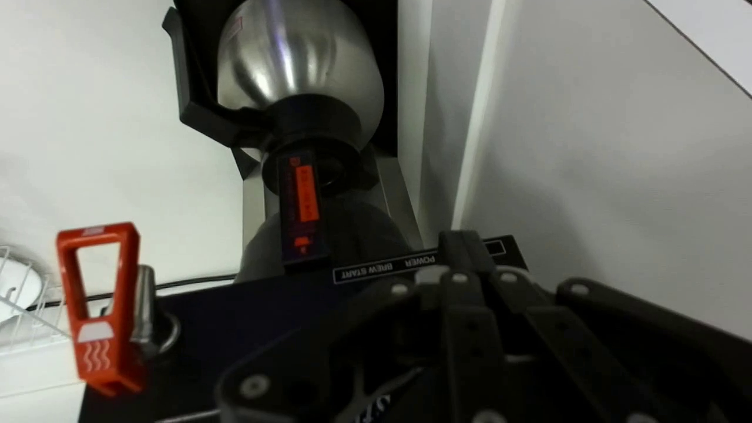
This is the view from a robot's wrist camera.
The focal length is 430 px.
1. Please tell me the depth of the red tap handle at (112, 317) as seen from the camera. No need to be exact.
Its depth is about 16 centimeters.
